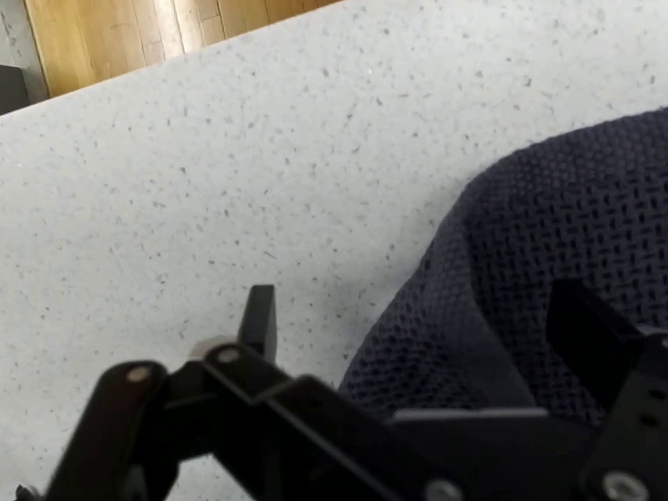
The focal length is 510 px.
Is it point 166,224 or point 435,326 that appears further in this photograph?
point 166,224

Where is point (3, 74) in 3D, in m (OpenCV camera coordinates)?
(-0.914, -0.488, 1.370)

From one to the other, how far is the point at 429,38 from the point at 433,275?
8.2cm

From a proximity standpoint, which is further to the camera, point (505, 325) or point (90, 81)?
point (90, 81)

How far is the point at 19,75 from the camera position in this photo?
55.55 inches

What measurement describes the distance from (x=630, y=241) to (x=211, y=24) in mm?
1202

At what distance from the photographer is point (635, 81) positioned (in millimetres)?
157

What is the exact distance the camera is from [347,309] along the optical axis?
0.210 metres

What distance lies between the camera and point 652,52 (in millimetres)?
154

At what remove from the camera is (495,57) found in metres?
0.170

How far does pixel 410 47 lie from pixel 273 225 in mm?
88

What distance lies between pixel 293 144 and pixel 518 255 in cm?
9.5

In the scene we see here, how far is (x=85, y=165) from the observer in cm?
24.6

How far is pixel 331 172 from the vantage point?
0.199 m

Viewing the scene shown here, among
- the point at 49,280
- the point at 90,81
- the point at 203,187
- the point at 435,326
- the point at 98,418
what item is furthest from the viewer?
the point at 90,81

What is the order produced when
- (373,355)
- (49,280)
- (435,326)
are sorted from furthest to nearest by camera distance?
(49,280) → (373,355) → (435,326)

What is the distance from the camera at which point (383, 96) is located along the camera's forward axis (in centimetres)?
18.5

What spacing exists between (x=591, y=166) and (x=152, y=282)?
7.63 inches

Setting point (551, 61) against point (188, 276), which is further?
point (188, 276)

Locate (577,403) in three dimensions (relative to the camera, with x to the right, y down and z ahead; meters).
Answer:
(0.083, 0.052, 0.177)

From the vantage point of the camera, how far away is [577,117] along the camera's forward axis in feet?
0.540

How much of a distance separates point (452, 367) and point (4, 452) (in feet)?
1.014

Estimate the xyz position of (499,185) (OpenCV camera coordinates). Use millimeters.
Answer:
(54, -21, 168)
